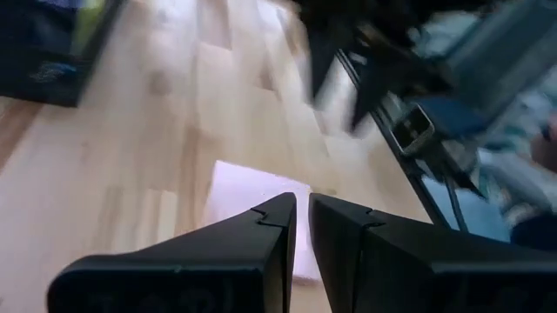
**Question:** How much distance separates the camera from the point at column 192, row 171?
**Answer:** About 19.3 cm.

**Question:** How much distance separates the camera from the point at column 24, row 187?
**Answer:** About 14.4 cm.

**Question:** How much distance separates the camera from the point at column 243, row 206?
**Answer:** About 19.1 cm.

**Question:** How much distance separates the camera from the point at column 21, row 238?
**Answer:** About 12.9 cm.

**Question:** How much distance separates the camera from the point at column 495, row 156?
**Answer:** About 80.5 cm.

**Question:** How much distance separates the camera from the point at column 339, row 274?
**Answer:** About 7.9 cm.

**Question:** distance camera the point at column 493, row 73
**Answer:** About 157.7 cm.

**Question:** Q: distance between the point at column 339, row 274 and the point at column 493, row 73?
**Answer:** About 197.9 cm.

